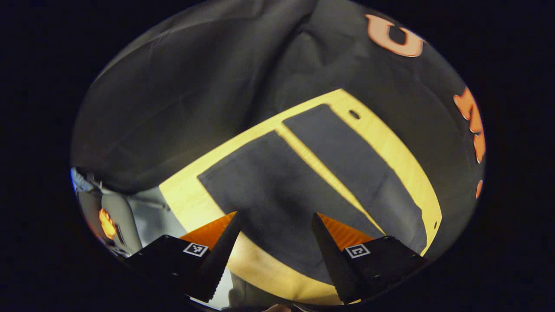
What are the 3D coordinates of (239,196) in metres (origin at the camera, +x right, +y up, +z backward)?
(-0.065, -0.074, -0.230)

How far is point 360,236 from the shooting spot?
0.08 metres

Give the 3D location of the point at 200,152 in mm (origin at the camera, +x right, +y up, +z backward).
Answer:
(-490, 49, -797)

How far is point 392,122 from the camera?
1.560 ft

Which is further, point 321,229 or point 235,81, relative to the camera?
point 235,81

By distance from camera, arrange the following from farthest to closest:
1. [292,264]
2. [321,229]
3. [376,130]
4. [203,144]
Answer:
1. [203,144]
2. [376,130]
3. [292,264]
4. [321,229]

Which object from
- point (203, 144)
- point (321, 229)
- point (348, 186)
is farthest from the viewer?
point (203, 144)

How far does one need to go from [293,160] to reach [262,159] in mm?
63

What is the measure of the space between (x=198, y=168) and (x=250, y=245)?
187mm

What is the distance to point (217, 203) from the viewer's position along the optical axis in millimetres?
216

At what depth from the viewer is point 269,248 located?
0.625ft

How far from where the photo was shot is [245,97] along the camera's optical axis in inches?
25.03

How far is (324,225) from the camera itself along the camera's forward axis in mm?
115

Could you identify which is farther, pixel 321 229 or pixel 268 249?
pixel 268 249

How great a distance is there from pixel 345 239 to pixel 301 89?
832 mm

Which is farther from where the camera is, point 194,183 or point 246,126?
point 246,126

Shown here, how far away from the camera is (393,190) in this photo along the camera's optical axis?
0.28m

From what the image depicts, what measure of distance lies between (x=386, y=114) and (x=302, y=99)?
50.0 cm

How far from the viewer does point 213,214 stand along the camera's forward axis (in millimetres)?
207

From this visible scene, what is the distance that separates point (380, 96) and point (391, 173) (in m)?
0.43

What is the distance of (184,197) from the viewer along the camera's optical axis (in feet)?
0.68

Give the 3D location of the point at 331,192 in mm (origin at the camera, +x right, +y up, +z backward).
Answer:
(111, -76, -259)

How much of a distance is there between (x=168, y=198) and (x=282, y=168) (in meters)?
0.24
